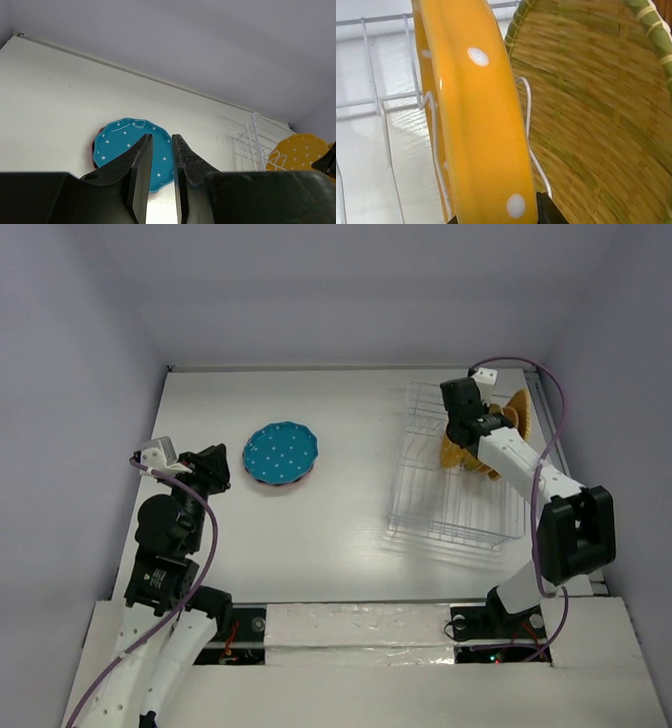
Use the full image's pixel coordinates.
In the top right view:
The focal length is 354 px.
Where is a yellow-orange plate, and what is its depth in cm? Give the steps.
Location: (474, 118)
Opposite edges: (445, 162), (528, 145)
Size in pixels = sqrt((528 - 445)**2 + (162 - 145)**2) = 85 px
Real size ~ 2.4 cm
Depth = focal length * real size / size in pixels = 354 * 2.4 / 85 = 10.0 cm
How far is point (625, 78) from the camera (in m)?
0.158
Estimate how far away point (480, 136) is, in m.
0.100
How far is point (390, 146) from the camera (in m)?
0.288
